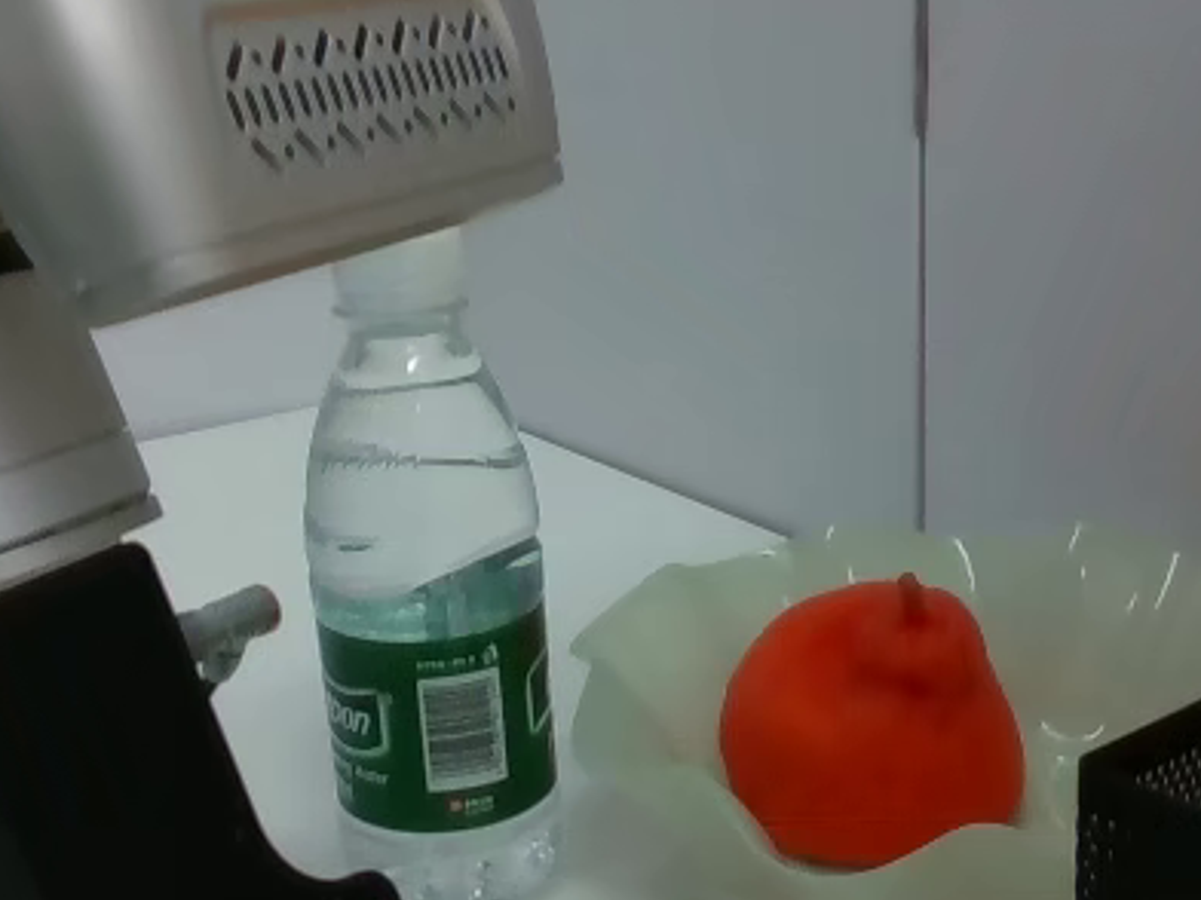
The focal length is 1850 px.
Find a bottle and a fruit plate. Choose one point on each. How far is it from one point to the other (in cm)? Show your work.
Bottle: at (421, 521), depth ≈ 45.1 cm
Fruit plate: at (1107, 629), depth ≈ 56.1 cm
Offset in the image plane ≈ 19.9 cm
Depth offset = 56.1 - 45.1 = 11.0 cm
Distance = √(offset in the image plane² + depth offset²) = √(19.9² + 11.0²) = 22.7 cm
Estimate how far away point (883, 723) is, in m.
0.481
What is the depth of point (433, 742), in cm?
46.6
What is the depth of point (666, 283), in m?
0.785
